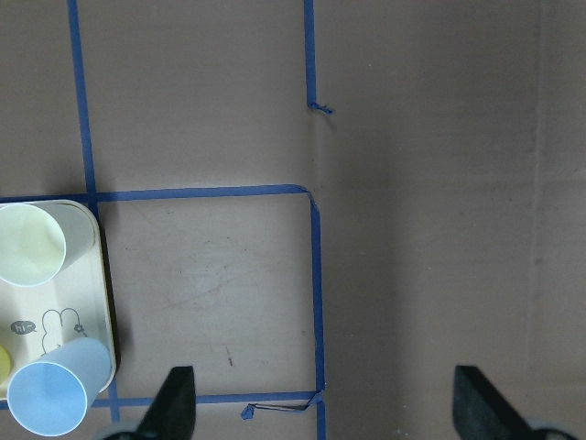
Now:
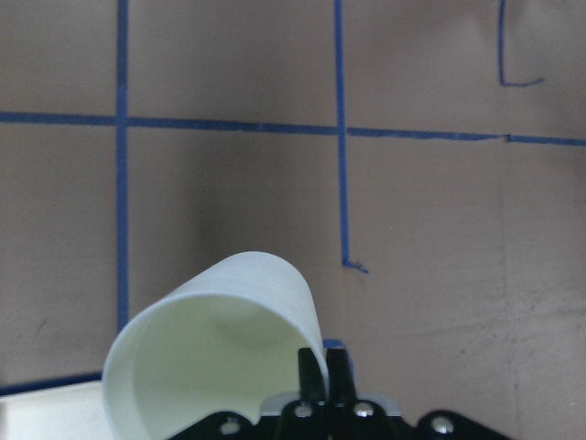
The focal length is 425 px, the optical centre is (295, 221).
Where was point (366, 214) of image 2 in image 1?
[340, 47]
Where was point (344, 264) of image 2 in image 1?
[311, 107]
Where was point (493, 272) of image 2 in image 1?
[518, 121]
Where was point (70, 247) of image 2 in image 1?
[38, 87]
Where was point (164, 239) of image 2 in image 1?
[118, 78]
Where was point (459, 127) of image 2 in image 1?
out of view
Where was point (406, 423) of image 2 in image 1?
on the gripper
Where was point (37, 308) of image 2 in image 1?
[19, 140]
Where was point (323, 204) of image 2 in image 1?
[286, 37]
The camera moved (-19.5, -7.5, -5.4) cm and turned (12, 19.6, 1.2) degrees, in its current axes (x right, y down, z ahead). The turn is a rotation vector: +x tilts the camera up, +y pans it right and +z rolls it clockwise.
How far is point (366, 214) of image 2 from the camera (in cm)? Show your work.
In image 1: (340, 47)
Lens distortion: small
Corrected for the turn = (340, 47) rotated by (-12, -19.6, -1.2) degrees = (191, 143)
Parallax in x = 191 - 366 = -175 px
Pixels from centre = 191 - 295 = -104 px
Depth = (focal length * move right - pixels from centre * move ahead) / parallax = (425 * (-19.5) - (-104) * (-5.4)) / (-175) = (-8287.5 - 561.6) / (-175) = -8849.1 / (-175) = 50.6 cm
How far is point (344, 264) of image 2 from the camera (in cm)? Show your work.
In image 1: (311, 107)
Lens distortion: small
Corrected for the turn = (311, 107) rotated by (-12, -19.6, -1.2) degrees = (161, 198)
Parallax in x = 161 - 344 = -183 px
Pixels from centre = 161 - 295 = -134 px
Depth = (focal length * move right - pixels from centre * move ahead) / parallax = (425 * (-19.5) - (-134) * (-5.4)) / (-183) = (-8287.5 - 723.6) / (-183) = -9011.1 / (-183) = 49.2 cm
